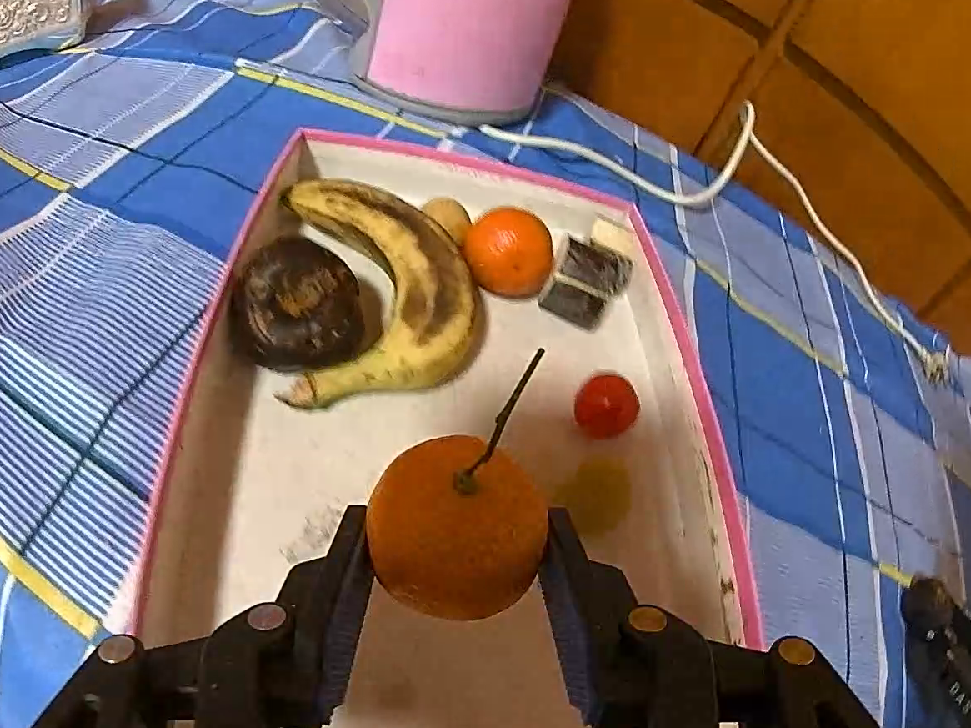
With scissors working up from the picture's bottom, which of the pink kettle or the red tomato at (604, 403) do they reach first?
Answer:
The red tomato
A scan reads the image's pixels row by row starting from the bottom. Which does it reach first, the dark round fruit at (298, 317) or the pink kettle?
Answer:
The dark round fruit
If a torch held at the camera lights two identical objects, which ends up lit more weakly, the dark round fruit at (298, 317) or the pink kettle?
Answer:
The pink kettle
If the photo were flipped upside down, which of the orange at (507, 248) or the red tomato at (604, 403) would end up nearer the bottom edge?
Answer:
The orange
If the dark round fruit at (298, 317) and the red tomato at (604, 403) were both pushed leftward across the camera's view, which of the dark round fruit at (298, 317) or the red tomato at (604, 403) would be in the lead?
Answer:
The dark round fruit
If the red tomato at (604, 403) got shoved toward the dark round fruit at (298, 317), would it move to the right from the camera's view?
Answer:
No
